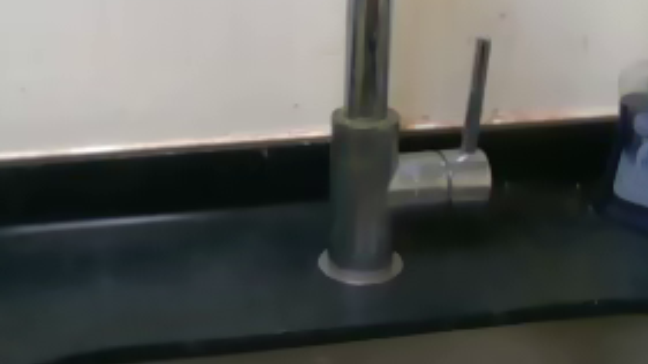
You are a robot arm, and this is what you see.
**I want to know how far the point at (370, 28) is from the point at (386, 3). Measure in centimeters.**
1.3 centimeters

**Depth-wise, the point at (457, 84) or the point at (351, 210): which comes first?**
The point at (351, 210)

**From where this photo was taken, how far away is the point at (623, 362) (centimeters)?**
33.3 centimeters

**Are the camera and the point at (370, 28) separated by more than 81 centimeters?**
No

**Now find how far the point at (351, 210) is from the point at (220, 279). Measure in centimeters.**
7.4 centimeters

